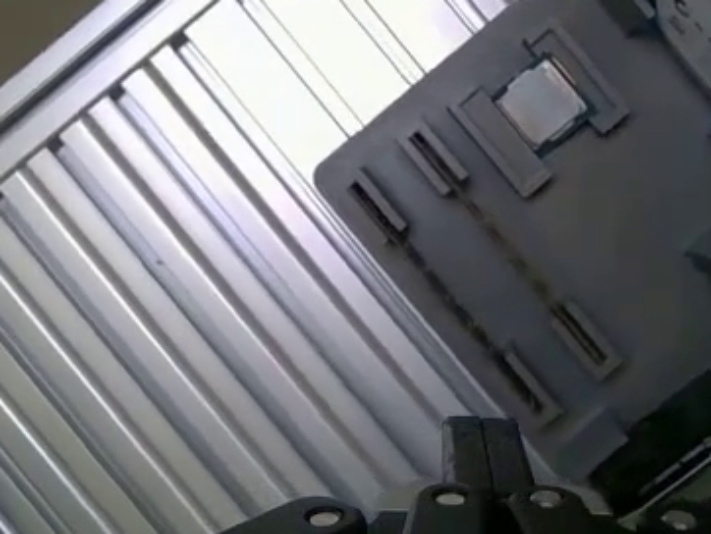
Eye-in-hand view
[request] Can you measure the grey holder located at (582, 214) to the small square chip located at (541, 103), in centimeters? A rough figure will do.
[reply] Around 6 centimetres
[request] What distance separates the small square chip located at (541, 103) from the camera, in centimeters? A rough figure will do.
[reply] Around 35 centimetres
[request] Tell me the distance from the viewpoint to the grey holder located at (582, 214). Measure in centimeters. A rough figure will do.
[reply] Around 36 centimetres
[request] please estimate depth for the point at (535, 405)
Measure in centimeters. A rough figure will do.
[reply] Around 35 centimetres
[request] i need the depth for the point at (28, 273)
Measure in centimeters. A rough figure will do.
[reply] Around 40 centimetres
